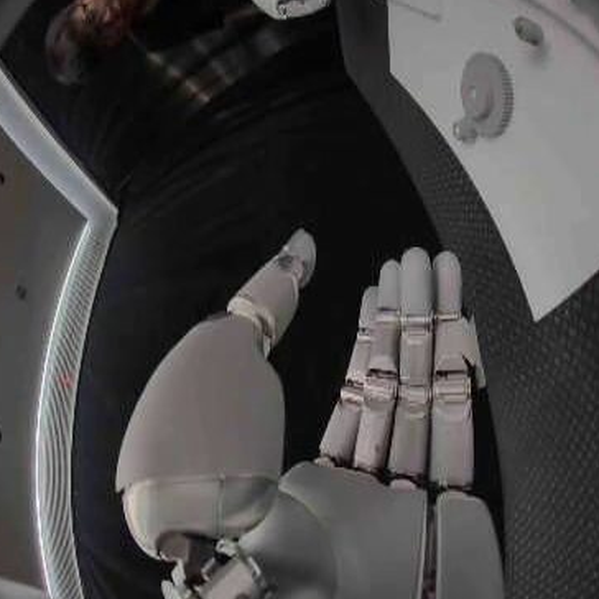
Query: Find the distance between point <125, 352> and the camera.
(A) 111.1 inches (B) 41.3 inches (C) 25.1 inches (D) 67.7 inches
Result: B
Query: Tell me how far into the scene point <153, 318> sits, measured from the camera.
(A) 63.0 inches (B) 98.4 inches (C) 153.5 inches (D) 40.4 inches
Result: D
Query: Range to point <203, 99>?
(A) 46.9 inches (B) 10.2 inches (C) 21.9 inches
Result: A
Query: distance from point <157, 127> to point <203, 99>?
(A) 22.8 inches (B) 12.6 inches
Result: B
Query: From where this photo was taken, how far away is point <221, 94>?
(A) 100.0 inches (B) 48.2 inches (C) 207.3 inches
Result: B
